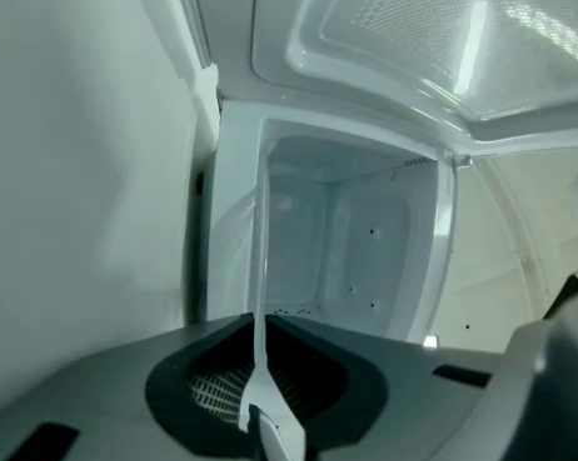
> Seen from the camera, which is farther off, the spot at column 234, row 50 or the spot at column 428, row 229?
spot at column 428, row 229
> which is deeper the spot at column 279, row 46 or the spot at column 212, row 237
spot at column 212, row 237
> Depth of the spot at column 185, row 124 from the viewer (inches)? Round it.
4
> How far is the spot at column 347, row 63 from me, looking through this camera (inches)? Round it.
3
> does the spot at column 135, row 235 exceed 5 inches in distance from the camera
no
